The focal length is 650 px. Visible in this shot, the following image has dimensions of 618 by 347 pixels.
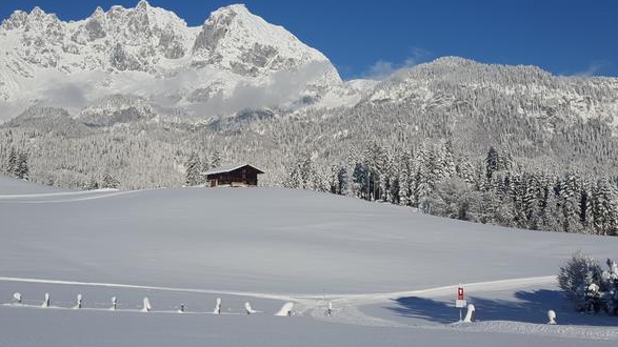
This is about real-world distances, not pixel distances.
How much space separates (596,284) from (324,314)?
592 inches

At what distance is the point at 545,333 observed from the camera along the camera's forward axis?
14.6 meters

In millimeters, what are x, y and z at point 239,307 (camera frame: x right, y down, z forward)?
(-3112, 6076, 29567)

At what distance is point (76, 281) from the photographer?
39.2 meters

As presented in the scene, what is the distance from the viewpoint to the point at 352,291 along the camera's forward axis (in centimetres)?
4023

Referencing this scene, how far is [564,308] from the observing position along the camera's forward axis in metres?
34.6

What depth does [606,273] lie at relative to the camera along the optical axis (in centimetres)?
3298

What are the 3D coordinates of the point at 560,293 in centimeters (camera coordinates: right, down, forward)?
(1592, 761, 4022)

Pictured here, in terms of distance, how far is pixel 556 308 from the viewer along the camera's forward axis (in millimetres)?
34483

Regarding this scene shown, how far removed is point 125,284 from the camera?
1538 inches

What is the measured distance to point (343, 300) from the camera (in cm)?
3564

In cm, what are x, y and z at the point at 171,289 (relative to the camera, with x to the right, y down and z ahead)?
(-769, 652, 3679)

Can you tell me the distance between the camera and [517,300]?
124 ft
